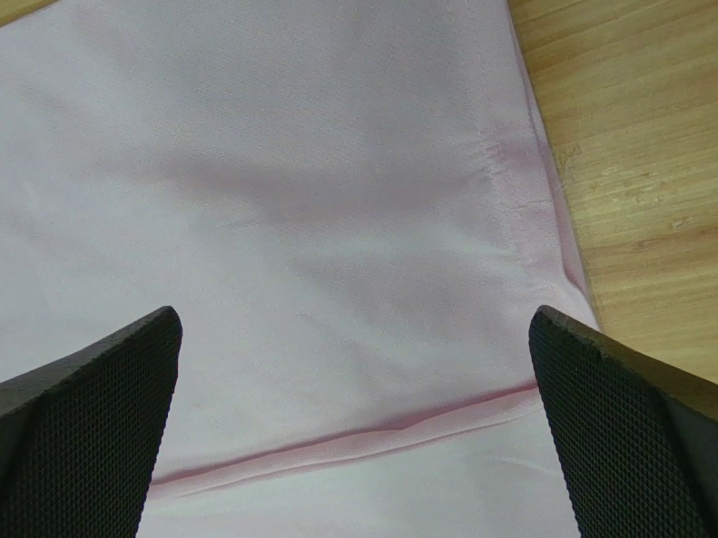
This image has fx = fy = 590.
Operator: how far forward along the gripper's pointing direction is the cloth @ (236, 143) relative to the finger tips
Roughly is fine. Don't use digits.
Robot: Ninety-eight millimetres.
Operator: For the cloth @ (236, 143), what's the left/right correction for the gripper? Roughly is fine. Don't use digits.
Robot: Left: forty-nine millimetres.
